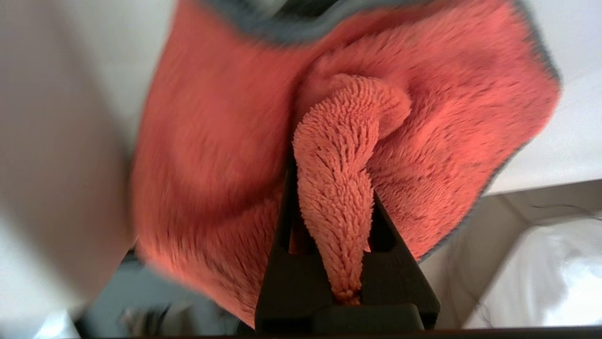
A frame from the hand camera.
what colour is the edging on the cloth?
grey
For this photo, is the surface at (x=121, y=27) or the surface at (x=559, y=161) closer to the camera?
surface at (x=121, y=27)
Camera-to-spot at (x=564, y=141) range (cm)? Digits only.
14.0
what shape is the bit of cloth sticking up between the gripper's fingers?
a long, narrow folded strip
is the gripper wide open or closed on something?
closed on some cloth
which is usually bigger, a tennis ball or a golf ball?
a tennis ball
